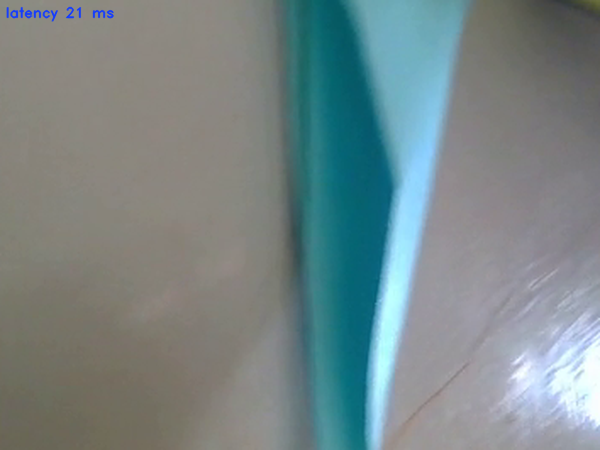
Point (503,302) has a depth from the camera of 155 mm.
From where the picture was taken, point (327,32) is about 109 mm away.
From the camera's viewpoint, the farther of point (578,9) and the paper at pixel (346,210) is point (578,9).
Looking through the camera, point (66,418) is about 94 mm away.
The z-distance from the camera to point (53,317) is 91 mm.
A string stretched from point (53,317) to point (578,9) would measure 133 mm.
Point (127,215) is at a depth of 95 mm.
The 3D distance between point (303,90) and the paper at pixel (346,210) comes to 21 mm.
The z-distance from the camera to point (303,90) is 110 mm.
